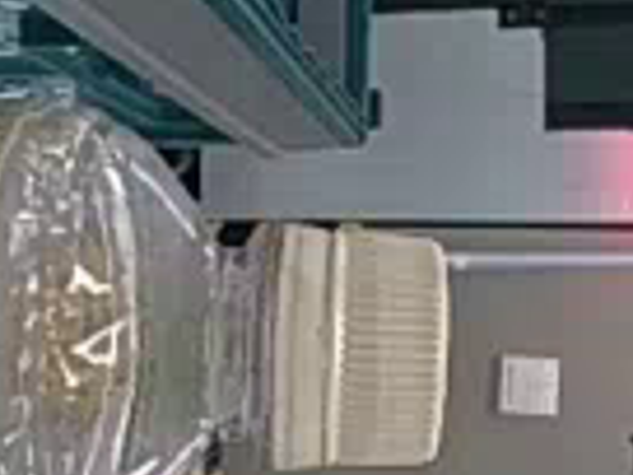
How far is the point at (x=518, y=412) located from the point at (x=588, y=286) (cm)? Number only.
31

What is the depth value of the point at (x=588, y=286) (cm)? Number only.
221

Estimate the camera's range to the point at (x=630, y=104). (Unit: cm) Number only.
159

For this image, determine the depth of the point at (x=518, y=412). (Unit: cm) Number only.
221

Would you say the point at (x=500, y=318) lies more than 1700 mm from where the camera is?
Yes

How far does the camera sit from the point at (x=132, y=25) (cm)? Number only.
33

